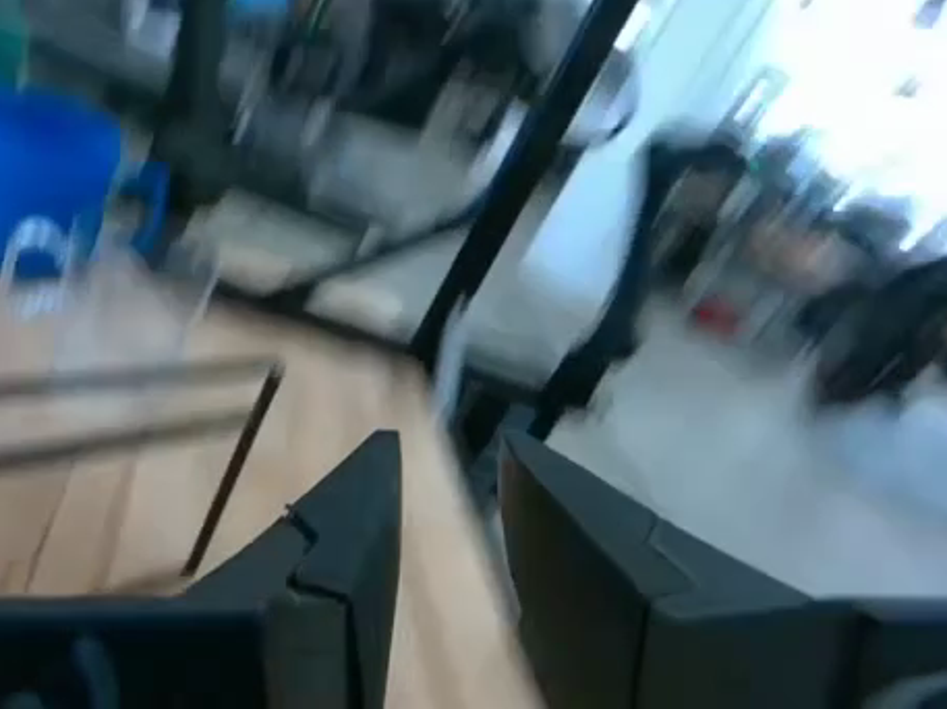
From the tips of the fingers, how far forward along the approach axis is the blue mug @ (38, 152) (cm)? approximately 30.1 centimetres
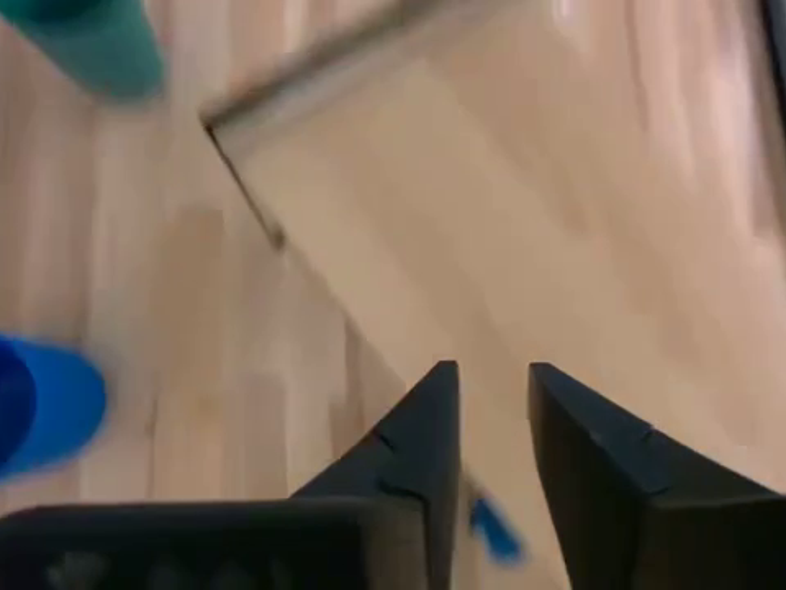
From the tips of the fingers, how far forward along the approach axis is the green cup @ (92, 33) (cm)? approximately 25.8 centimetres
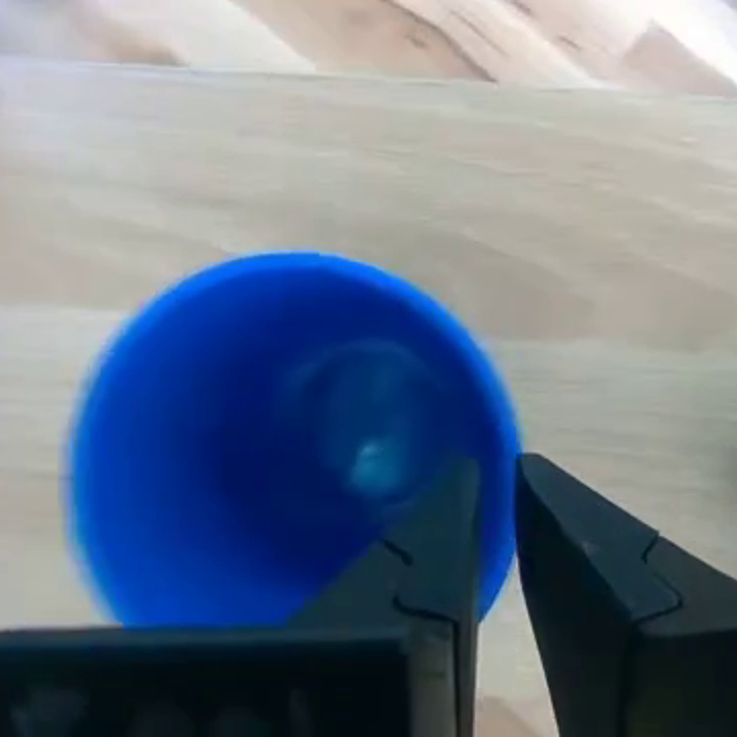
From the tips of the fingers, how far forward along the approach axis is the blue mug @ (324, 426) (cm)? approximately 6.1 centimetres
